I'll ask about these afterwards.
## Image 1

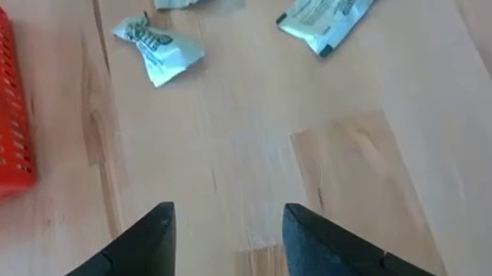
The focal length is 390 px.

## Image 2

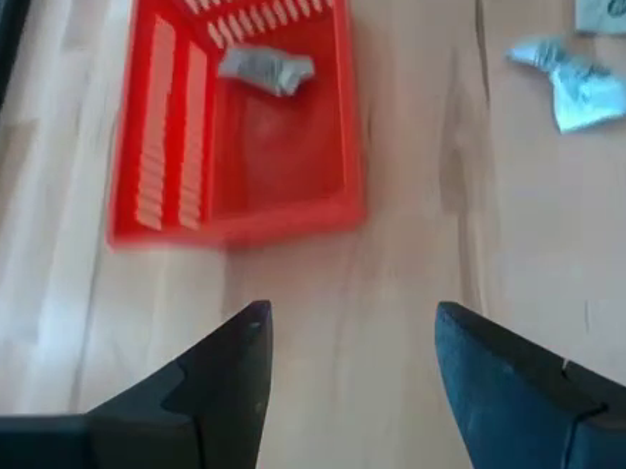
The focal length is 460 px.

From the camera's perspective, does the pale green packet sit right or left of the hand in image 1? left
